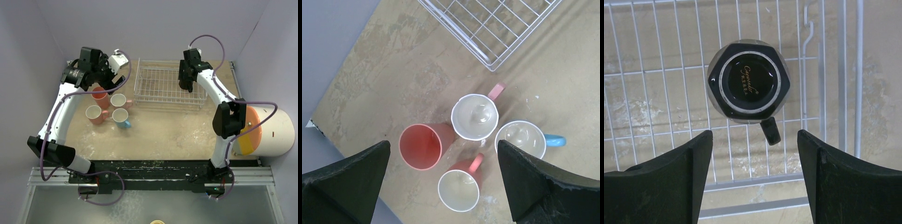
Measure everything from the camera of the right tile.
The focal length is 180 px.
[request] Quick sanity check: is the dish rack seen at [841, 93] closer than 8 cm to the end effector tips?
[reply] No
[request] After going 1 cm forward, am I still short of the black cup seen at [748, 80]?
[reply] Yes
